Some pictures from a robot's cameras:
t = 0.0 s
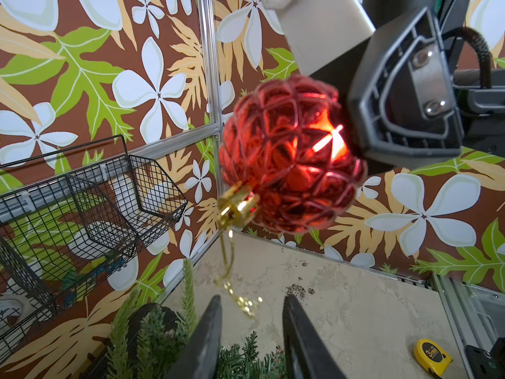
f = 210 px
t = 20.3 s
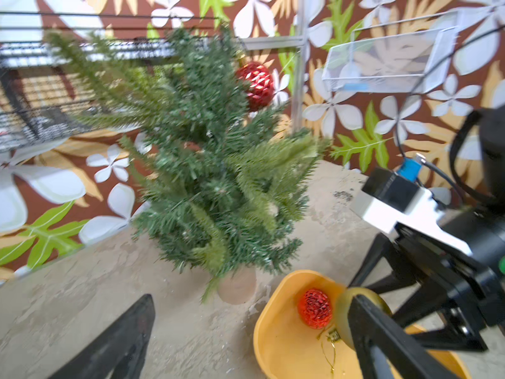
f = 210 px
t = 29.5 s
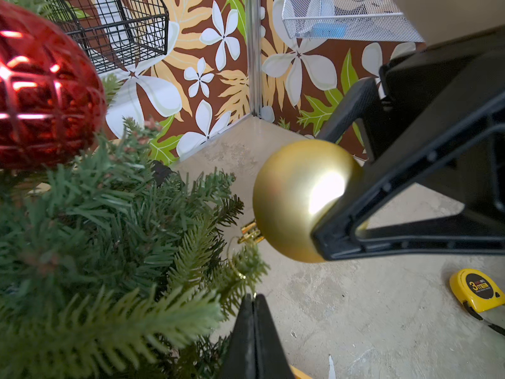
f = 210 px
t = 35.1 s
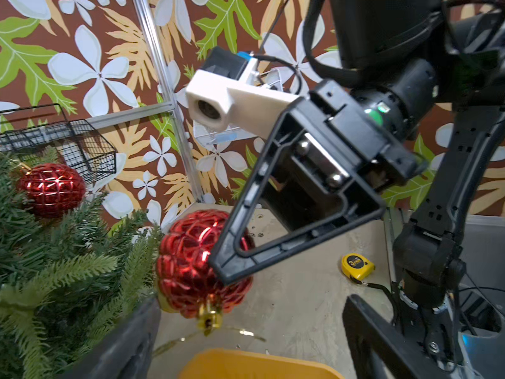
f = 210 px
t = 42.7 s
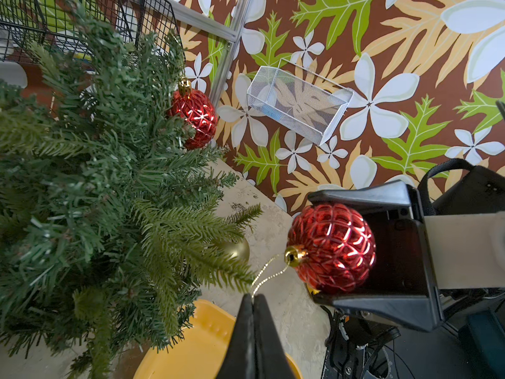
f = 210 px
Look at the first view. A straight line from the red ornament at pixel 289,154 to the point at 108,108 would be 485 mm long.
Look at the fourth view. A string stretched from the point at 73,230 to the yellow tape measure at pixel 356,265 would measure 492 mm.
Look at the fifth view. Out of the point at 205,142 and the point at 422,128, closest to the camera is the point at 205,142.
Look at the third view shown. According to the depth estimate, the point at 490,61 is 64 mm from the camera.
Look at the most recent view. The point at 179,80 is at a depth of 184 mm.
